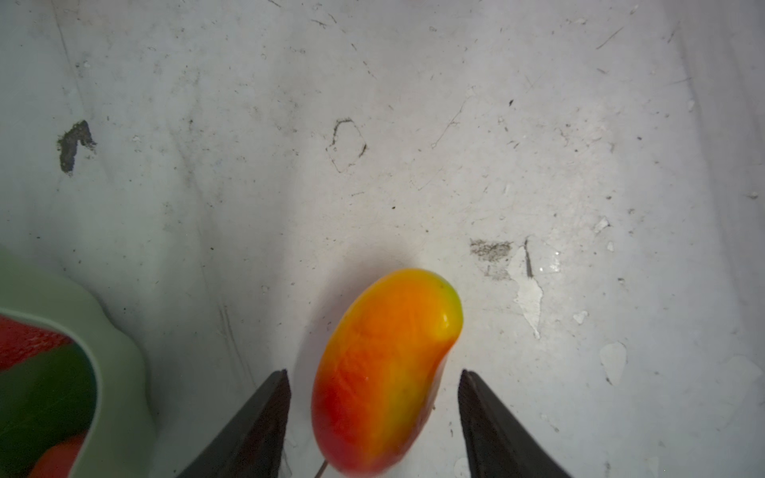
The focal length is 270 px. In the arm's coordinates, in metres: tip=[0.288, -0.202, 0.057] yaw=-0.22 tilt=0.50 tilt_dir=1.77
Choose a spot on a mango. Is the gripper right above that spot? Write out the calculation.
Mango: pixel (397, 332)
Where the gripper would land: (374, 390)
Offset right in the picture ≈ 0.008 m
Offset up in the picture ≈ 0.019 m
Picture right, in the arm's axes = (cos(yaw), sin(yaw)) = (cos(-0.22), sin(-0.22)) = (0.976, -0.218)
Picture up, in the arm's axes = (-sin(yaw), cos(yaw)) = (0.218, 0.976)
Move = offset right * picture right + offset up * picture up = 0.008 * (0.976, -0.218) + 0.019 * (0.218, 0.976) = (0.012, 0.017) m
New position = tip + move = (0.288, -0.202) + (0.012, 0.017) = (0.300, -0.185) m
Length of the move = sqrt(0.012^2 + 0.017^2) = 0.021 m
Lined up (within 0.02 m)? 0.021 >= 0.02, so no
